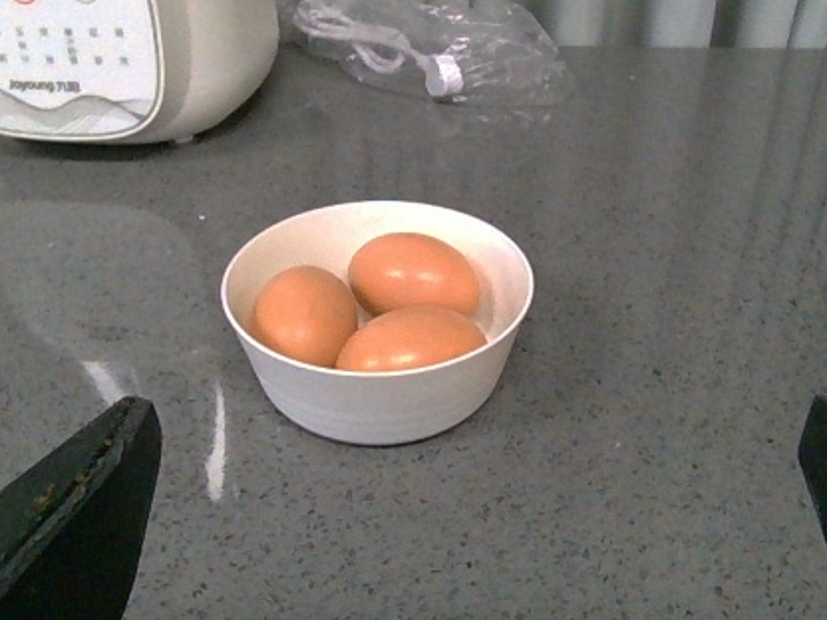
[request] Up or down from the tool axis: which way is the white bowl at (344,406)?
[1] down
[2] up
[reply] [1] down
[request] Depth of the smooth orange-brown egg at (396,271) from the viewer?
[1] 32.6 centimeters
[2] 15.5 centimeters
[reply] [1] 32.6 centimeters
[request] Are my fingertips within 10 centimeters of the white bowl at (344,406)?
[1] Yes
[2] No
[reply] [2] No
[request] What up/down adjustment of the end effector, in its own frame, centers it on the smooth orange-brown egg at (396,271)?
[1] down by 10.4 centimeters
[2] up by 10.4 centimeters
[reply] [1] down by 10.4 centimeters
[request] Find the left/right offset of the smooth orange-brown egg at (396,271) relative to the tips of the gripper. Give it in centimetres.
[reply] left by 1.1 centimeters
